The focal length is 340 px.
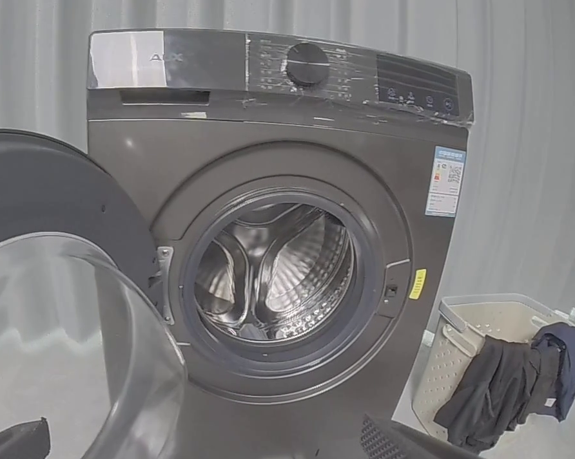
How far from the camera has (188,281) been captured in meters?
0.493

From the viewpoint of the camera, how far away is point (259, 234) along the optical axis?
80.7cm

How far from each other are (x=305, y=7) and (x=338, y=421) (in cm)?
110.9

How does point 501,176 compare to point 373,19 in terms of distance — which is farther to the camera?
point 501,176

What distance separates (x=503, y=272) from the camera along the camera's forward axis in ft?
4.739

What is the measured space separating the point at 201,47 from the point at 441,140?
0.387 m

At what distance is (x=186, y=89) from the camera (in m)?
0.409

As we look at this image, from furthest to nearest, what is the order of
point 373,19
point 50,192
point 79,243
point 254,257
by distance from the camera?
point 373,19
point 254,257
point 79,243
point 50,192

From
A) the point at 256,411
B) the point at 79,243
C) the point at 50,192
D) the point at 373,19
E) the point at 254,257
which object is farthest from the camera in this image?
the point at 373,19

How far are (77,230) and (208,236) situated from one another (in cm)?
22.3

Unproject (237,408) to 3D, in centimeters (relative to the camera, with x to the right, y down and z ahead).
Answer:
(-8.1, 33.5, 57.5)

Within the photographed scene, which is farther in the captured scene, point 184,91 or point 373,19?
point 373,19

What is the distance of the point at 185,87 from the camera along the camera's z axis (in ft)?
1.333

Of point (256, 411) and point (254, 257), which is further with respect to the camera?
point (254, 257)

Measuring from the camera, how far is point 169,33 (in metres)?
0.397

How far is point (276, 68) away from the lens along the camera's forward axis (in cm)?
43.8

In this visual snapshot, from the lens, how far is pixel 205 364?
53.7cm

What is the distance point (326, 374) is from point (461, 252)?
92.6 cm

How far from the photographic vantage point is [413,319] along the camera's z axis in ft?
2.013

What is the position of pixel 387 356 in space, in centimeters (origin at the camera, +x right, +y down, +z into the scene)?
(19.7, 23.5, 62.2)

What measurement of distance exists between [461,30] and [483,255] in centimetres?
86.3

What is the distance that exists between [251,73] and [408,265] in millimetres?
396

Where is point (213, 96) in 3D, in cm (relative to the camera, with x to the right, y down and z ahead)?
(-9.1, -17.8, 42.5)
